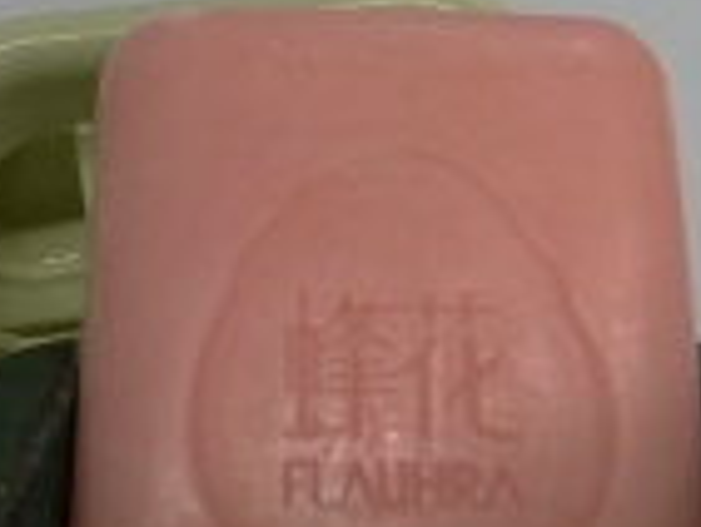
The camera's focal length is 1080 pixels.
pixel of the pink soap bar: x=400, y=484
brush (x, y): Not in frame
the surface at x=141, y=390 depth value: 0.08 m
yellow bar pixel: Not in the image
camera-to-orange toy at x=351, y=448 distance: Orange toy not found
